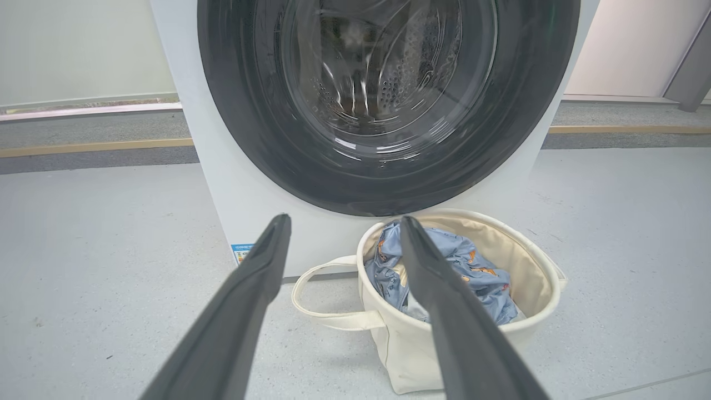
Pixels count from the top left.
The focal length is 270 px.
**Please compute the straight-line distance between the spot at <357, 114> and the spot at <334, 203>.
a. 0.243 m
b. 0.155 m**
b.

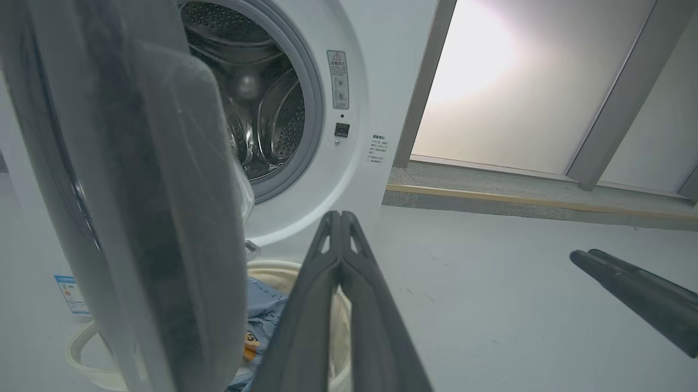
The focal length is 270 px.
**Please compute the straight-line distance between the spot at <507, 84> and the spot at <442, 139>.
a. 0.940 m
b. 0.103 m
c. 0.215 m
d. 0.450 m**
d.

